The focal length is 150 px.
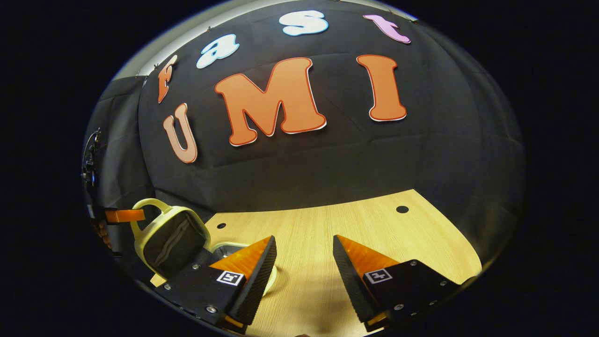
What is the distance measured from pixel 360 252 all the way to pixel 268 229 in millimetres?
518

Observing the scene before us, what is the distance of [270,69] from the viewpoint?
383 mm

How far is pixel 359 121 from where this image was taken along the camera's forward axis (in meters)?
0.447

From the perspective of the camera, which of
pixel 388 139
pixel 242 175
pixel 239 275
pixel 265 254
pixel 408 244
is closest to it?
pixel 239 275

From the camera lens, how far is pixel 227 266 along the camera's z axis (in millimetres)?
83

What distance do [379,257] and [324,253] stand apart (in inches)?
14.35

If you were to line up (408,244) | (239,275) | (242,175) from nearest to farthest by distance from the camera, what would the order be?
(239,275) < (408,244) < (242,175)

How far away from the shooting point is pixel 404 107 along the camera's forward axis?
1.310ft

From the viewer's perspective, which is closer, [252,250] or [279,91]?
[252,250]

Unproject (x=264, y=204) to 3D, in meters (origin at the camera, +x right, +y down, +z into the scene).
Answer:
(-0.163, 0.160, 0.643)

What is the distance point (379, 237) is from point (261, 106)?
2.022 feet

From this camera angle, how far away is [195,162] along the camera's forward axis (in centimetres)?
55.2

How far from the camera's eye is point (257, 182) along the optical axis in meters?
0.587

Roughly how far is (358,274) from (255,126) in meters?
0.512

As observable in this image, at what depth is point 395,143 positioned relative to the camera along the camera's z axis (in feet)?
1.544

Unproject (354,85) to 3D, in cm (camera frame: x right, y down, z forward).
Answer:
(17.2, -31.9, 39.0)

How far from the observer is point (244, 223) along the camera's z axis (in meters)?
0.613

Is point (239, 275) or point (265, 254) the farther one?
point (265, 254)

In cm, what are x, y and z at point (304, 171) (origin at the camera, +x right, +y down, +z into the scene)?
(1.3, -0.4, 55.2)

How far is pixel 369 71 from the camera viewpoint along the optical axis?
0.357 m

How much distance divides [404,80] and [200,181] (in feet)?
3.255

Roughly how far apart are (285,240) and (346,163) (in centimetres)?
38.0

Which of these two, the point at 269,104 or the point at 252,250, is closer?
the point at 252,250
